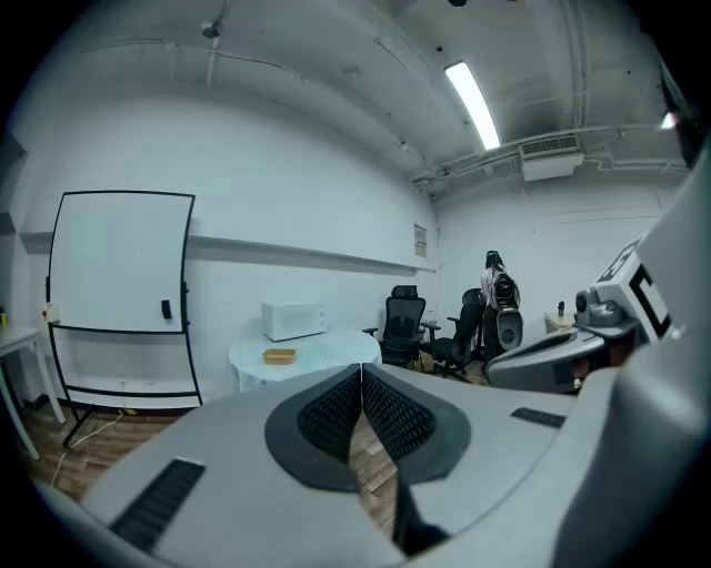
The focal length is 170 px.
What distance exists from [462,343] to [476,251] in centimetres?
188.9

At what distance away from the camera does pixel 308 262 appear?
1.634 m

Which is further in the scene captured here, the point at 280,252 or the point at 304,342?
the point at 280,252

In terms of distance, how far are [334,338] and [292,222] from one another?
1.051 metres

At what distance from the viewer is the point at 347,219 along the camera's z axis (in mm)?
1763

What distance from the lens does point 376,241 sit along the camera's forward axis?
2.032 m

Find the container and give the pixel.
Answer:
(279, 356)

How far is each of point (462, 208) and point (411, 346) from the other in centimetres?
275.7

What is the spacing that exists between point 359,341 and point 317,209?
126.4 cm

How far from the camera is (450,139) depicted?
68.16 inches

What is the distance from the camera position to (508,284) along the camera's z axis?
143.2 cm

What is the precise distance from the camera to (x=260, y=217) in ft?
3.961

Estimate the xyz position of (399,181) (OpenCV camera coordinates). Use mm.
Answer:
(688, -1640, 2425)

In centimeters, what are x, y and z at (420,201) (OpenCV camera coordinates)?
(118.2, -151.3, 282.5)

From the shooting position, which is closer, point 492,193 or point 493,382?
point 493,382

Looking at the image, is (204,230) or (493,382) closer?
(493,382)

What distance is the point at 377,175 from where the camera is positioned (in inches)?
82.37

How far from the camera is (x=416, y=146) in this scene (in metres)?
1.960
